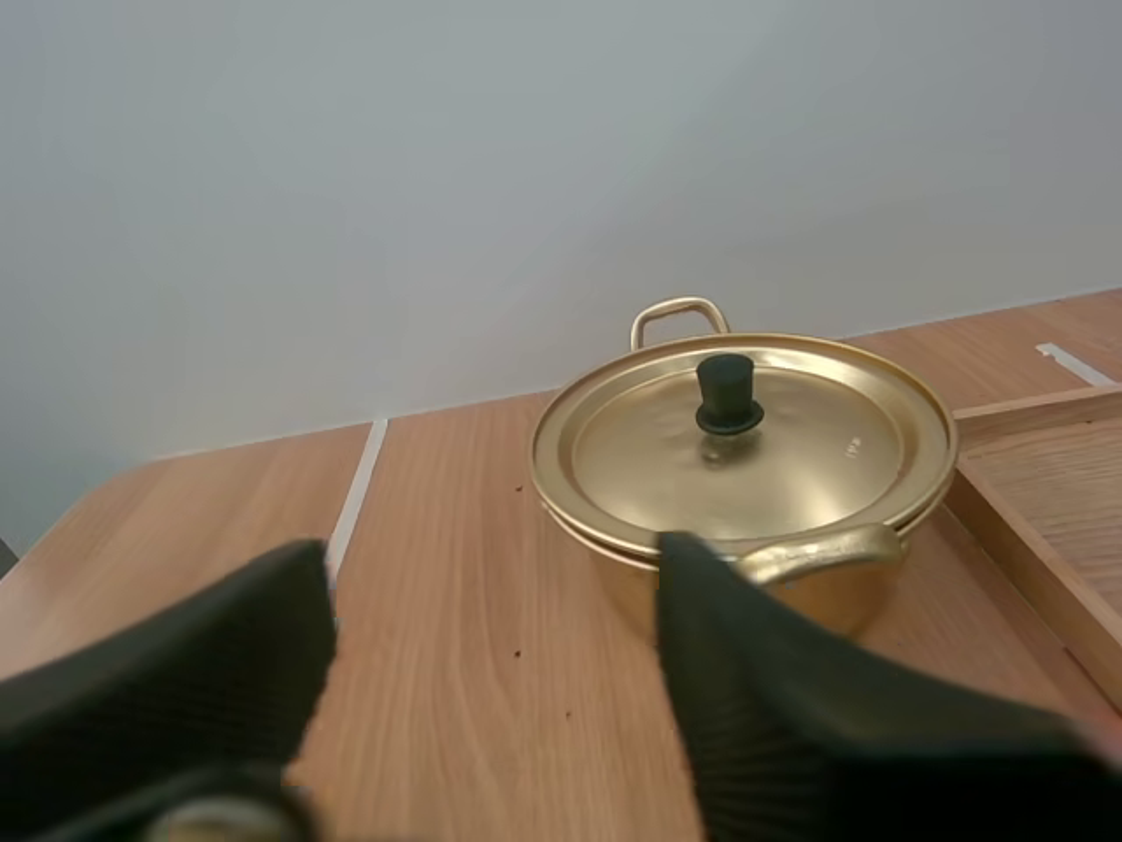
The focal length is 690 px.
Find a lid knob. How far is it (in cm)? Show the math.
Pixel: (726, 413)
Opposite edges: (730, 355), (730, 434)
Apparent size = 434 − 355 = 79 px
Actual size ≈ 3.2 cm
Depth = focal length × actual size / apparent size = 690 × 3.2 / 79 = 27.9 cm
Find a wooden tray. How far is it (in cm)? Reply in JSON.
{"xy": [1038, 483], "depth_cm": 31.5}
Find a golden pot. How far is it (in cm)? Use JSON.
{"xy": [800, 451], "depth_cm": 26.2}
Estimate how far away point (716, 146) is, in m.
0.420
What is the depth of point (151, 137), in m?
0.400
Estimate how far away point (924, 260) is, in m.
0.462
